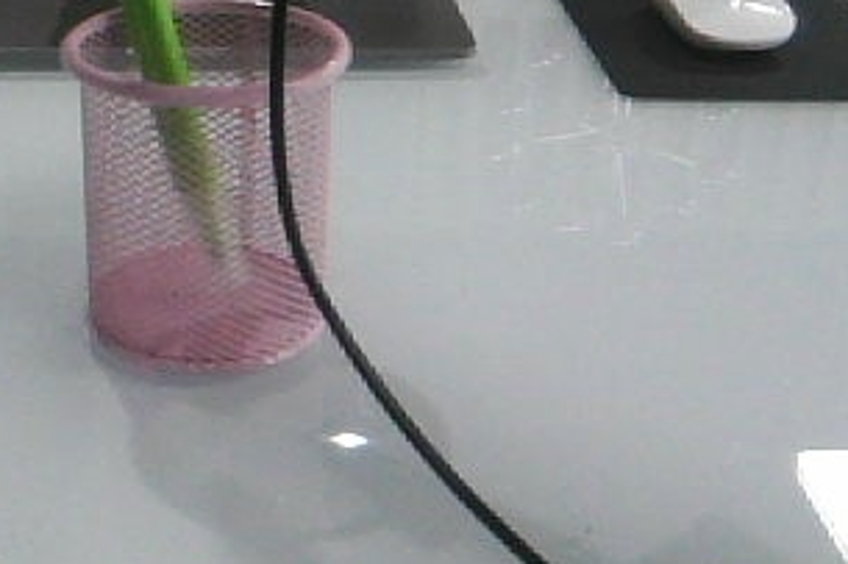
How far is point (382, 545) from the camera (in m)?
0.362
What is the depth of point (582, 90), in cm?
67.2
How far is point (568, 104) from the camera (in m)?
0.660
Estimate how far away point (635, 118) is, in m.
0.637
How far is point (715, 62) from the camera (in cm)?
68.5
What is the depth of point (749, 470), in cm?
39.3
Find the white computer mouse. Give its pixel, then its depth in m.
(707, 9), 0.703 m
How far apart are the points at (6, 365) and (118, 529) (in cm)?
9.5
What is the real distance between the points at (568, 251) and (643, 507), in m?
0.153
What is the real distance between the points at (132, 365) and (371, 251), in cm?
12.5
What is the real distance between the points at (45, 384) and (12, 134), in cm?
21.3
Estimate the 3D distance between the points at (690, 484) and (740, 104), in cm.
31.0
